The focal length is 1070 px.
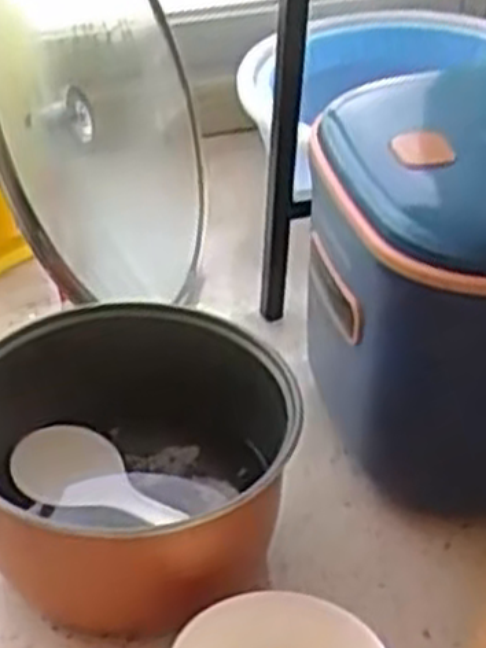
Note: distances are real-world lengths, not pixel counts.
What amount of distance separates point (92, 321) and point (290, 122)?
0.213 m

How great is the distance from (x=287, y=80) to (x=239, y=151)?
358 millimetres

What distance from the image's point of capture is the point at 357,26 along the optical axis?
104.1 centimetres

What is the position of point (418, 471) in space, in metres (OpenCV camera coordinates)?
(0.110, 0.094, 0.686)

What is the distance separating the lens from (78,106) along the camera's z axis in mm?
771

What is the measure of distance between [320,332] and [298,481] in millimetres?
112

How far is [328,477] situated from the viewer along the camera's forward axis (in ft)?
2.362

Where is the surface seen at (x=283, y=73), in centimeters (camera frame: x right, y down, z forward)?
(2.5, -16.3, 74.1)

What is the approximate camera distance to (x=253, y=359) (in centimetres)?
66.4

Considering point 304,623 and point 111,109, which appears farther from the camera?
point 111,109

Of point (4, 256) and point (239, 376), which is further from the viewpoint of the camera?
point (4, 256)

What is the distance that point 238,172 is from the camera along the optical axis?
3.647ft

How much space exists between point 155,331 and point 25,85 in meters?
0.303

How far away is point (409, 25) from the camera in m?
1.069

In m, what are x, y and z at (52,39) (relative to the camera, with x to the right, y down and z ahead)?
(-0.162, -0.239, 0.931)

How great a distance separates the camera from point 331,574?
644 mm

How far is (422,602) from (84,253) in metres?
0.432

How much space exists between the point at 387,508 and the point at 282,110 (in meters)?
0.278

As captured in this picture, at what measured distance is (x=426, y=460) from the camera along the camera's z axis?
0.682 m

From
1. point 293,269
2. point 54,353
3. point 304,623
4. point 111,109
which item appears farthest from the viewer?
point 111,109

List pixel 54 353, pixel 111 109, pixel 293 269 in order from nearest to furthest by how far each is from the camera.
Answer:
pixel 54 353
pixel 293 269
pixel 111 109

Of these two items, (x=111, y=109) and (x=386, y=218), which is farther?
(x=111, y=109)

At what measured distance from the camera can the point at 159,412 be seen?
67.6 centimetres
